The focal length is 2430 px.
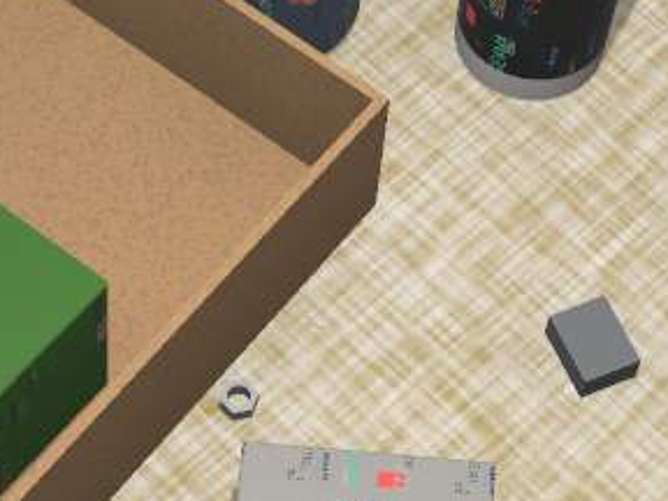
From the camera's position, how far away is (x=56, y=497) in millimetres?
823

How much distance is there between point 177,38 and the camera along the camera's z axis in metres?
0.941

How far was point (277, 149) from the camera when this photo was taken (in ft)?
3.115

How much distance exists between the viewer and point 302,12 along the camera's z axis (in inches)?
36.80

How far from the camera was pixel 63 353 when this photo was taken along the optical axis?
0.837m
